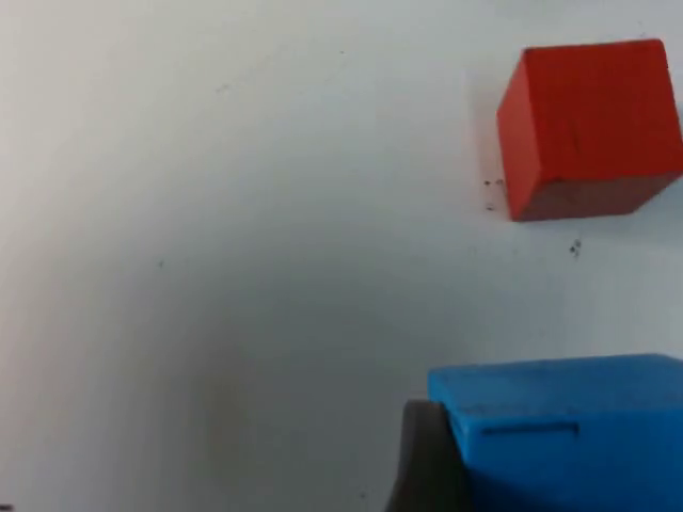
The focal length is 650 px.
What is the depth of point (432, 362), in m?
0.26
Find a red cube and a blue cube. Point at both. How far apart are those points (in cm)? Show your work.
Red cube: pixel (587, 128), depth ≈ 22.0 cm
Blue cube: pixel (566, 428), depth ≈ 9.3 cm
Offset across the image ≈ 8.7 cm
Depth offset = 22.0 − 9.3 = 12.7 cm
Total distance = √(offset across the image² + depth offset²) = √(8.7² + 12.7²) = 15.4 cm
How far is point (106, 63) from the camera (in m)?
0.28
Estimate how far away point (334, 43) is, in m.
0.28
